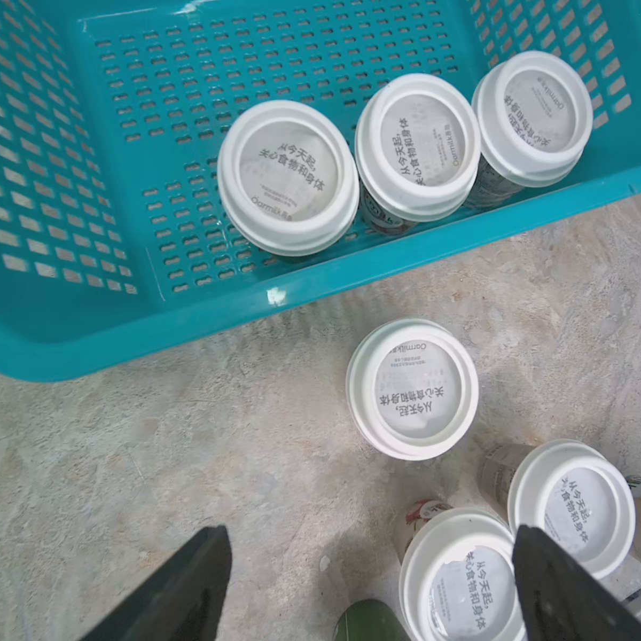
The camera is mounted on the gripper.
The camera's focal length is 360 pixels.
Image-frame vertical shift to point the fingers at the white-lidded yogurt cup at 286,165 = up
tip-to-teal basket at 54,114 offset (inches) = 7 left, 4 up, 6 forward
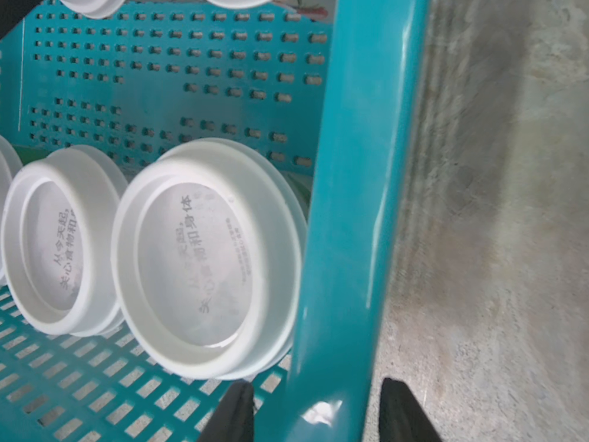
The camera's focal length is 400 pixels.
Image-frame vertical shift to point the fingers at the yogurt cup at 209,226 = up
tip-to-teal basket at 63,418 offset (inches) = 4 left, 2 down, 1 forward
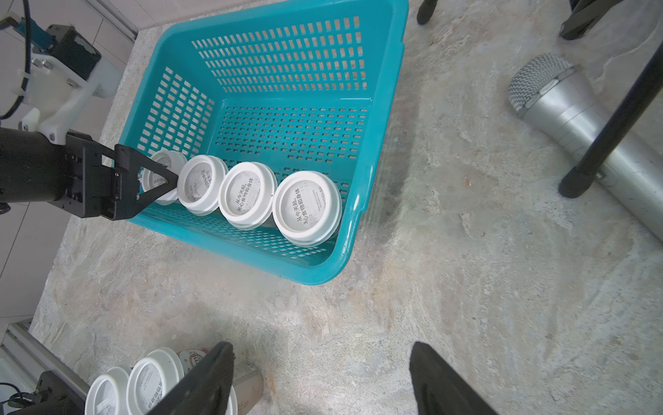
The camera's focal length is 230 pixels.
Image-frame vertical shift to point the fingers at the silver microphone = up
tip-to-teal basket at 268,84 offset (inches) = 3 left, 4 up, 13 forward
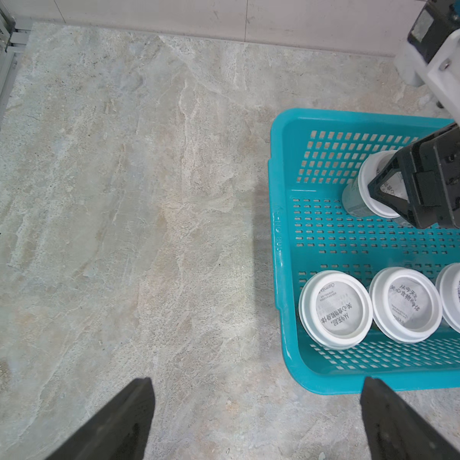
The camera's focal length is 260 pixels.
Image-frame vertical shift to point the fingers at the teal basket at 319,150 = up
